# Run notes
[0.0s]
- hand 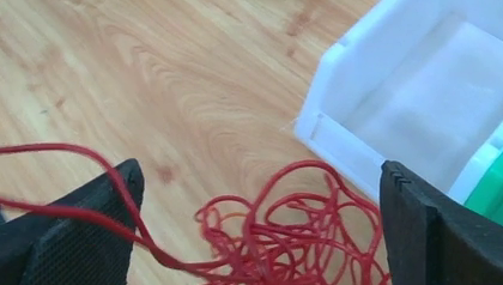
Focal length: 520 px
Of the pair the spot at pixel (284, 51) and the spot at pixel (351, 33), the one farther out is the spot at pixel (284, 51).
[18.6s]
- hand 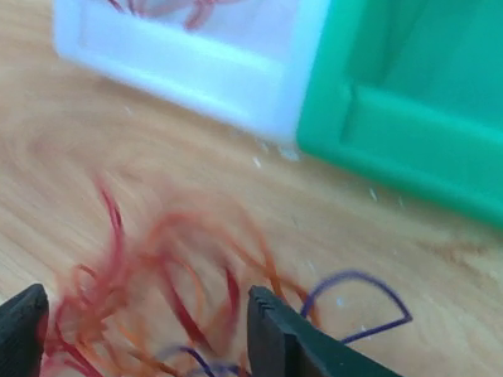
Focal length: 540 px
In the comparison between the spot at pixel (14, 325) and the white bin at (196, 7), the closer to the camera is the spot at pixel (14, 325).
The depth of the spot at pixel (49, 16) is 29 cm.
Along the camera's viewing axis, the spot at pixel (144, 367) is 20 cm out.
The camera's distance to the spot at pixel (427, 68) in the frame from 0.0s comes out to 39 cm.
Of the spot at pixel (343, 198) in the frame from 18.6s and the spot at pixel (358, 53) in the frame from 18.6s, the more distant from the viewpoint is the spot at pixel (343, 198) in the frame from 18.6s.
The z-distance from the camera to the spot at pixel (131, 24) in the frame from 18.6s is 22 cm.
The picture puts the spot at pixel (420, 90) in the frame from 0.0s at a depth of 38 cm.
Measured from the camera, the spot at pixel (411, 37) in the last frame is 25 cm away.
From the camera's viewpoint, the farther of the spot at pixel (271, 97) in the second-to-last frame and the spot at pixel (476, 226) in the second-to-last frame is the spot at pixel (271, 97) in the second-to-last frame.
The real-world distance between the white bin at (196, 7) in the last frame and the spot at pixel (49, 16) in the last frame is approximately 9 cm.
